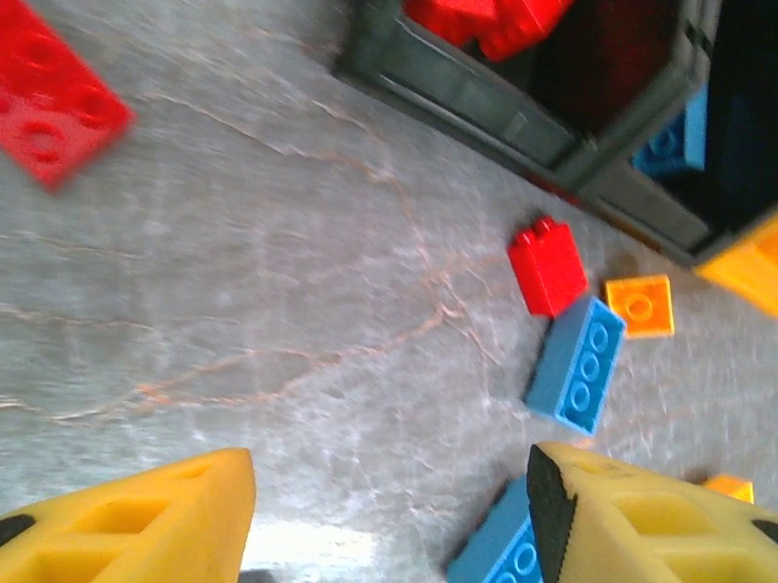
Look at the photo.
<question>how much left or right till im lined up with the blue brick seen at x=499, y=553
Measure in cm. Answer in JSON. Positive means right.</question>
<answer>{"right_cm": 4.9}</answer>
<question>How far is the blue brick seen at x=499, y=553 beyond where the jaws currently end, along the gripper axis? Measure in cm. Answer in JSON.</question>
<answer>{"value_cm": 7.1}</answer>
